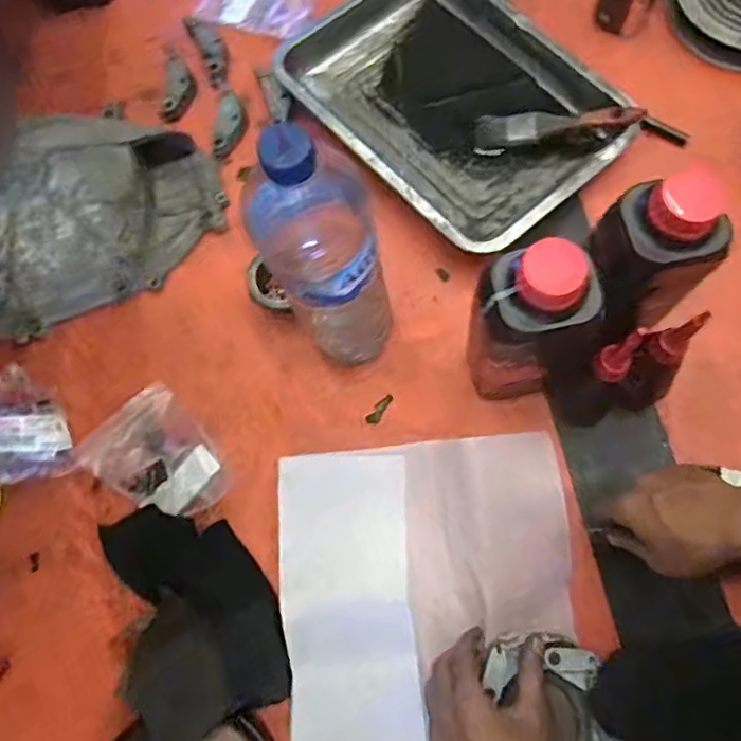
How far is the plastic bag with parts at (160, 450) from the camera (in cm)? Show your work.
Edge pixels: (115, 411), (204, 511)
True size: about 12.7 cm
Size in pixels = sqrt((204 - 115)^2 + (511 - 411)^2) = 134 px
Focal length: about 640 px
Distance from the camera = focal length * true size / size in pixels = 640 * 12.7 / 134 = 60.7 cm
